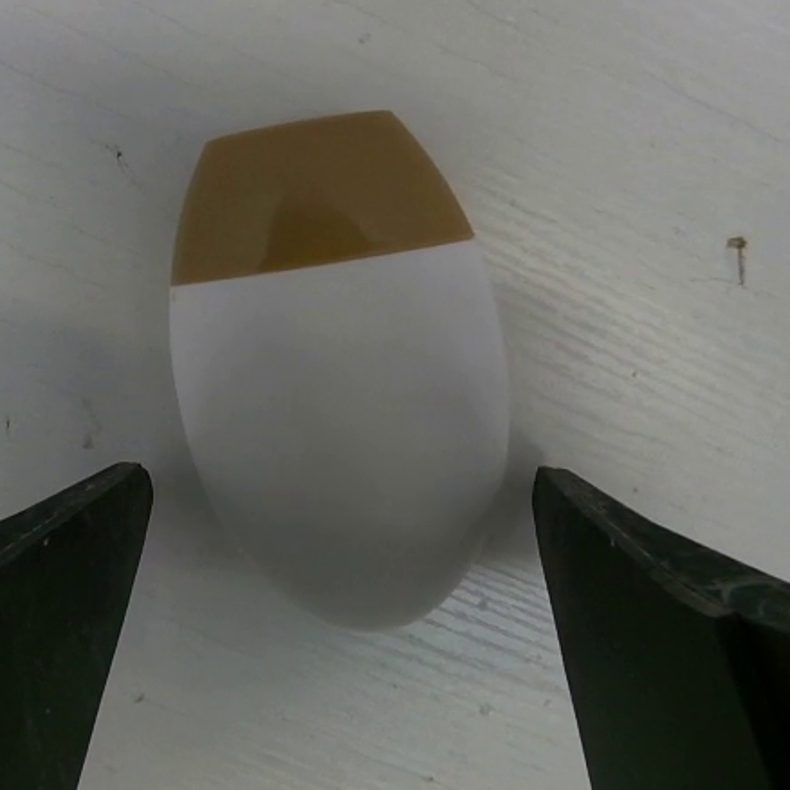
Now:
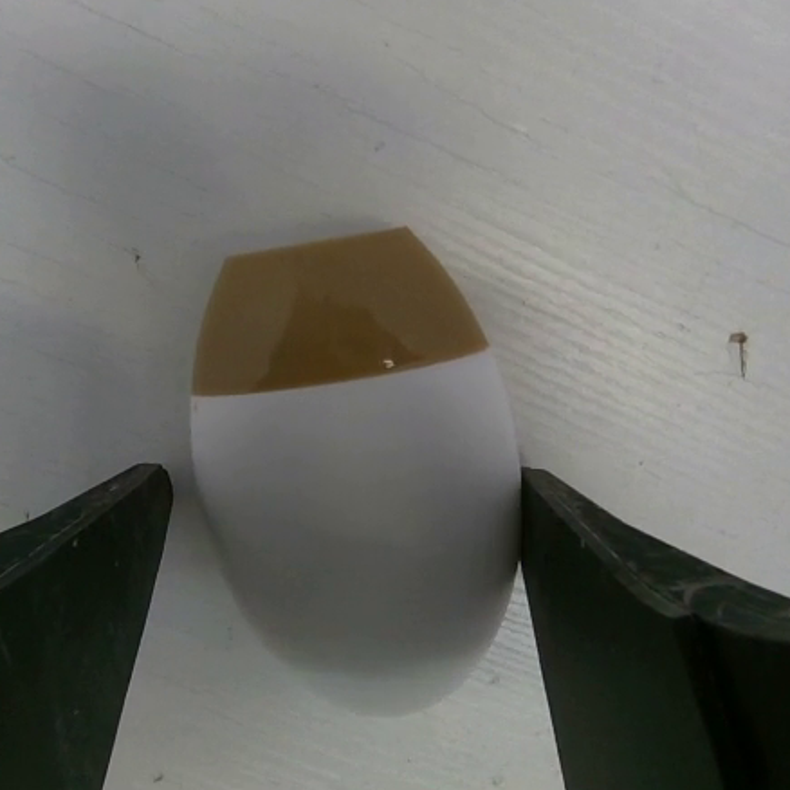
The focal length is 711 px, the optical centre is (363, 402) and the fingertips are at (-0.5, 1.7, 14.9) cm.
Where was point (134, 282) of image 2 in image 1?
[116, 180]
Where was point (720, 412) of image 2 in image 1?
[718, 321]
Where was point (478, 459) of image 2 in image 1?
[465, 348]
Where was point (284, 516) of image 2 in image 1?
[263, 407]
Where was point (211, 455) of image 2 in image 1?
[188, 346]
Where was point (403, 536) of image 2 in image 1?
[384, 429]
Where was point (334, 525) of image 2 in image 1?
[314, 416]
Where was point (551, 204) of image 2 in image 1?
[540, 100]
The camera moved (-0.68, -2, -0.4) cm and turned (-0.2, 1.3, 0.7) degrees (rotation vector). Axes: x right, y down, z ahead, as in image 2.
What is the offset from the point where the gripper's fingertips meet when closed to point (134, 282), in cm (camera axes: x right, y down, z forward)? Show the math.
In image 1: (116, 180)
Lens distortion: small
Without the rotation = (116, 180) rotated by (0.2, -1.3, -0.7) degrees = (95, 179)
Shift in y = 179 - 282 = -103 px
Pixels from centre = 179 - 402 = -223 px
Depth = (focal length * move down - pixels from centre * move ahead) / shift = (711 * (-2) - (-223) * (-0.4)) / (-103) = (-1422 - 89.2) / (-103) = -1511.2 / (-103) = 14.7 cm
Right of the camera = (x - centre x) * depth / focal length = (134 - 363) * 14.7 / 711 = -4.7 cm
Down from the camera = (y - centre y) * depth / focal length = (282 - 402) * 14.7 / 711 = -2.5 cm
Offset = (right, down, depth) - fingertips = (-4.7, -2.5, 14.7) - (-0.5, 1.7, 14.9) = (-4.2, -4.2, -0.2) cm
Would the fingertips close on that exact spot? no
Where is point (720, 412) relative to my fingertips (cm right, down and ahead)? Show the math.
In image 1: (718, 321)
Lens distortion: small
Without the rotation = (718, 321) rotated by (0.2, -1.3, -0.7) degrees = (697, 315)
Shift in y = 315 - 412 = -97 px
Pixels from centre = 315 - 402 = -87 px
Depth = (focal length * move down - pixels from centre * move ahead) / shift = (711 * (-2) - (-87) * (-0.4)) / (-97) = (-1422 - 34.8) / (-97) = -1456.8 / (-97) = 15.0 cm
Right of the camera = (x - centre x) * depth / focal length = (720 - 363) * 15.0 / 711 = 7.5 cm
Down from the camera = (y - centre y) * depth / focal length = (412 - 402) * 15.0 / 711 = 0.2 cm
Offset = (right, down, depth) - fingertips = (7.5, 0.2, 15.0) - (-0.5, 1.7, 14.9) = (8.0, -1.5, 0.1) cm
Would the fingertips close on that exact spot? no
